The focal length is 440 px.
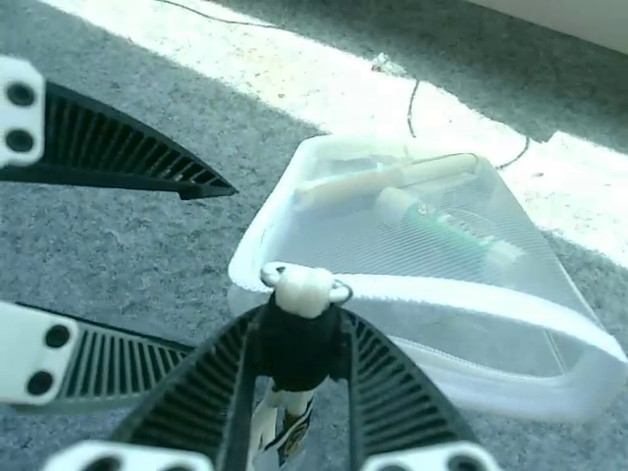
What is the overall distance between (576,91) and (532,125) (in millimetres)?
63

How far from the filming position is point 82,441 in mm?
222

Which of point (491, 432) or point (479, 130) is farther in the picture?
point (479, 130)

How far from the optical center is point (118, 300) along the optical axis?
259mm

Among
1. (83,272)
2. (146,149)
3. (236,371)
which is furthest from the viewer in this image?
(83,272)

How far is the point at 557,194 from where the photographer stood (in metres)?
0.32

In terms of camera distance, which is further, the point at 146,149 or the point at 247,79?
the point at 247,79

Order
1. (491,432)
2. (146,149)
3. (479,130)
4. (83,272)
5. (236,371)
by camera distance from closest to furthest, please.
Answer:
(236,371) < (146,149) < (491,432) < (83,272) < (479,130)

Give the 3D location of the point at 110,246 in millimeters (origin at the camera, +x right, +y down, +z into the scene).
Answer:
(-134, 7, 276)

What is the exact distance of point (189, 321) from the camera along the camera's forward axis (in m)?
0.26

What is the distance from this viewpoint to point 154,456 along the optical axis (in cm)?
7.3

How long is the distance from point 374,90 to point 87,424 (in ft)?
0.98

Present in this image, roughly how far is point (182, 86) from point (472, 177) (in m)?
0.23

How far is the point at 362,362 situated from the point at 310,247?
135 mm

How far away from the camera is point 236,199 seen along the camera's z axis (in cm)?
29.9

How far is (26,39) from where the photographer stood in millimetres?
366

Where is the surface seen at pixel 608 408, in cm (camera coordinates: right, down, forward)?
(15.7, 9.5, 24.4)

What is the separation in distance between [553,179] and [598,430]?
17.2 cm

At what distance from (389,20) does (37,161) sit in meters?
0.38

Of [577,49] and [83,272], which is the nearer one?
[83,272]

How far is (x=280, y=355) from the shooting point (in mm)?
112

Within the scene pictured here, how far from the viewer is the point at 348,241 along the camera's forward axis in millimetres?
233

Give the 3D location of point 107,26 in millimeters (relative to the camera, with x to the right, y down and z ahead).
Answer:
(-187, -179, 380)
